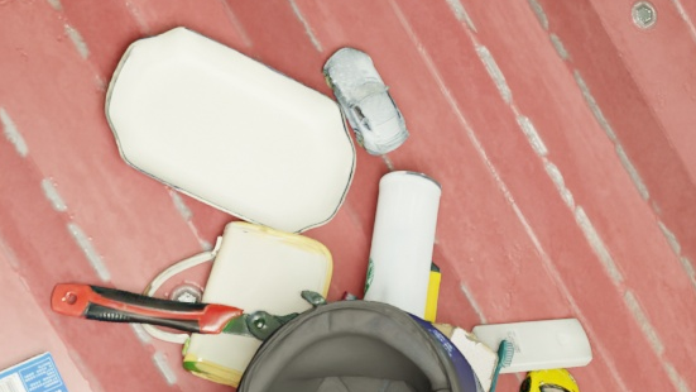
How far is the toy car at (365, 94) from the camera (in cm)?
124.6
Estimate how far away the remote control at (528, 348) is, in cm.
128.6
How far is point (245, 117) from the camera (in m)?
1.176
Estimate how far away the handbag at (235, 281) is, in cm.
117.6
